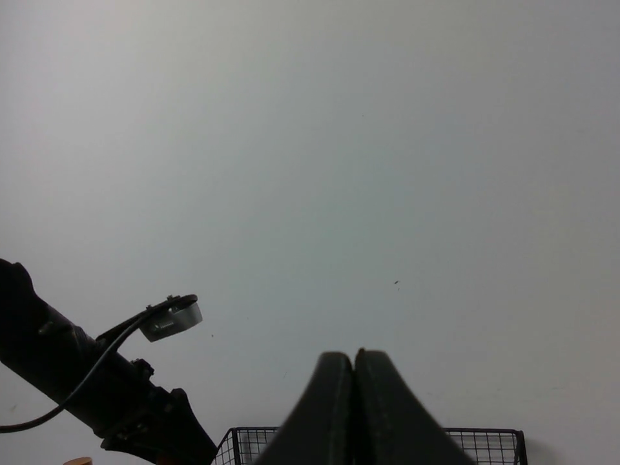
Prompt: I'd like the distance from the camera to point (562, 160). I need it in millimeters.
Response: approximately 570mm

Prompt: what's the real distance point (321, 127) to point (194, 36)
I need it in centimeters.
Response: approximately 22.0cm

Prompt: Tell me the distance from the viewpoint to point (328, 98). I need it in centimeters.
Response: approximately 68.3cm

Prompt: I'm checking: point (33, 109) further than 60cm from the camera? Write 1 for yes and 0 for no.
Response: 1

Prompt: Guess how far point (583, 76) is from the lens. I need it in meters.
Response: approximately 0.560m

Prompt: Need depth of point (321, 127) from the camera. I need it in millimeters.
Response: approximately 689mm

